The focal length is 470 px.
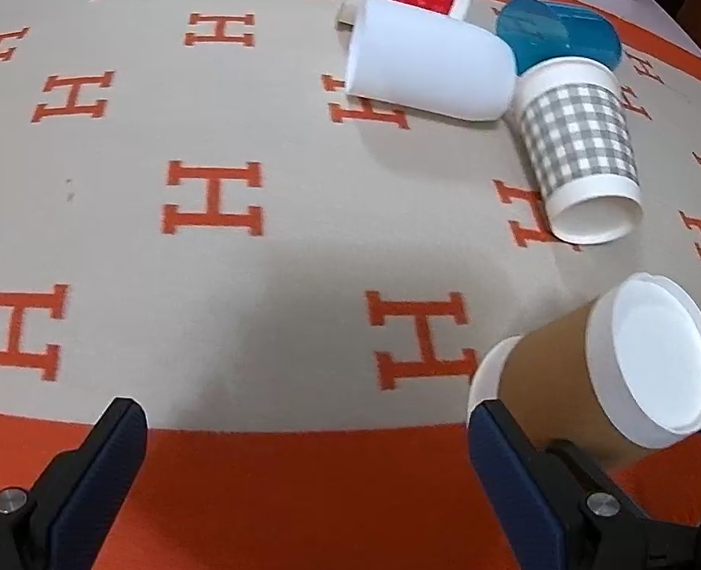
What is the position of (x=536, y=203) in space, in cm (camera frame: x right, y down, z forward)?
(10.8, -4.6, 25.5)

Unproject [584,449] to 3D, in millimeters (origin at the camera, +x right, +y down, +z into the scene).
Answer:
(75, 52, 130)

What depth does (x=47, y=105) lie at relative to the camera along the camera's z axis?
0.723 ft

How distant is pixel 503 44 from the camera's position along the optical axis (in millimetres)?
242

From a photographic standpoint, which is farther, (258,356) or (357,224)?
(357,224)

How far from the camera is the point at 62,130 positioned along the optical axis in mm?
213

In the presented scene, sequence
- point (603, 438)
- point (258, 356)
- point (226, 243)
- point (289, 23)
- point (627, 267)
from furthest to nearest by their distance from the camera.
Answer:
1. point (289, 23)
2. point (627, 267)
3. point (226, 243)
4. point (258, 356)
5. point (603, 438)

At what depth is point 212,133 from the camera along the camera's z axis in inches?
9.07

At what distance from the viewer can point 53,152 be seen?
0.674ft

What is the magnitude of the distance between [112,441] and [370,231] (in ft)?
0.511

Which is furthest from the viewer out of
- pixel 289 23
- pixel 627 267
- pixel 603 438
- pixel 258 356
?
pixel 289 23

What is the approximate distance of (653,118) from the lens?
354 millimetres

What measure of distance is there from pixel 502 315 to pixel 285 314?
10.1 cm

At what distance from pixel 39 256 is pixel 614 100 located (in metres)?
0.304

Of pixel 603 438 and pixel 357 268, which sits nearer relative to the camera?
pixel 603 438

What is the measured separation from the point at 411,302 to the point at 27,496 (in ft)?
0.550

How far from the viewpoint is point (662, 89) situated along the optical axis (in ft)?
1.303

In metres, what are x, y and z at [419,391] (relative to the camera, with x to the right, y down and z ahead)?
(0.029, 0.043, 0.188)

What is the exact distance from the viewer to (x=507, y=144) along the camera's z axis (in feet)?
0.904

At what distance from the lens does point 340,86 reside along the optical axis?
26.9 cm

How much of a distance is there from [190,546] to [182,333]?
3.27 inches

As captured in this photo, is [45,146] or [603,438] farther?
[45,146]

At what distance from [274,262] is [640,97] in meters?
0.396
